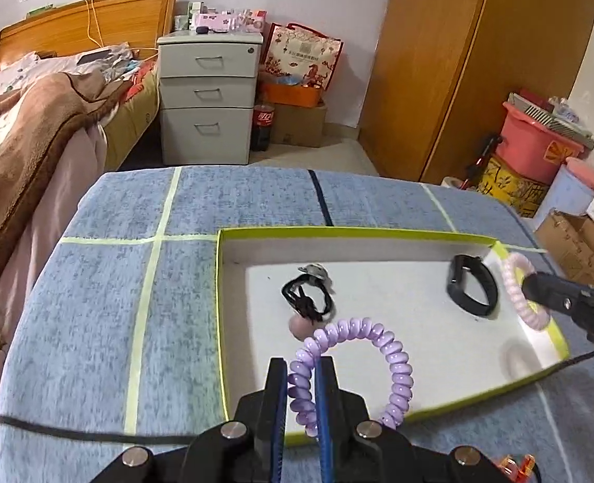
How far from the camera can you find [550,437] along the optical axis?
0.532 ft

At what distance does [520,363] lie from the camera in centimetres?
21.5

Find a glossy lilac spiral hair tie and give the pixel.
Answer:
(357,369)

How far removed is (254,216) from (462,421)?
9.73 inches

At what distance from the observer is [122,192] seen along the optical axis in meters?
0.30

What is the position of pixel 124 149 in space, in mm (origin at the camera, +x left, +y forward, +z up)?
(543, 889, 307)

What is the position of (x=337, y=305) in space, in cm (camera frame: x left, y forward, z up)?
(-3.0, 23.4, -4.7)

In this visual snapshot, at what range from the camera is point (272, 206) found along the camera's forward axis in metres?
0.32

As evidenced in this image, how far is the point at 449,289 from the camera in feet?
0.84

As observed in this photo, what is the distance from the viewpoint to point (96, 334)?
18.1cm

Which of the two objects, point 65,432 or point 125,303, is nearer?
point 65,432

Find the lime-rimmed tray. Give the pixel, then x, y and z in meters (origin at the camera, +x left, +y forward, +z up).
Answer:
(357, 233), at (-0.049, 0.261, 0.007)

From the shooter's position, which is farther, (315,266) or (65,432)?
(315,266)

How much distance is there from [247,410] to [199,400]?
10.2 centimetres

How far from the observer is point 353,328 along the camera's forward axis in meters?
0.13

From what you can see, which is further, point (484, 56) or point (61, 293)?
point (484, 56)

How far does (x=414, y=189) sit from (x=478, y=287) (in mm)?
164

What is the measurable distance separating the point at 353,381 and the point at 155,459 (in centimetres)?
15.4

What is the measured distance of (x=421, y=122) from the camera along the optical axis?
1090mm
